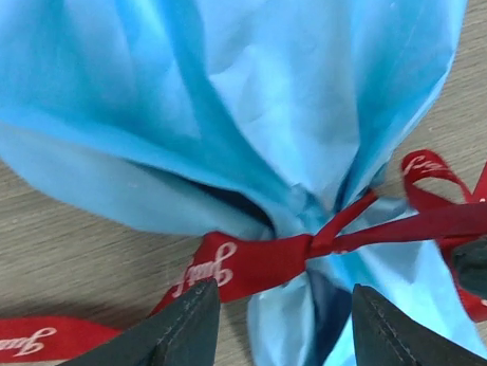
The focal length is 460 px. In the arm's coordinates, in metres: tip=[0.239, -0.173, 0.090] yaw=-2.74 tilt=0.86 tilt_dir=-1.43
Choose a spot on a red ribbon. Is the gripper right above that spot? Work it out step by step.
Red ribbon: pixel (249, 267)
Where the gripper would land: (271, 287)
Offset right in the image ≈ -0.007 m
Offset up in the image ≈ 0.007 m
Image right, in the arm's axes = (cos(yaw), sin(yaw)) = (cos(-2.74), sin(-2.74)) = (-0.920, -0.391)
Image up, in the arm's axes = (-sin(yaw), cos(yaw)) = (0.391, -0.920)
Move = offset right × image right + offset up × image up = -0.007 × (-0.920, -0.391) + 0.007 × (0.391, -0.920) = (0.009, -0.004) m
Goal = tip + move = (0.239, -0.173) + (0.009, -0.004) = (0.248, -0.177) m
Distance to move = √(0.009² + (-0.004)²) = 0.010 m
Lined up (within 0.02 m)? 0.010 < 0.02, so yes
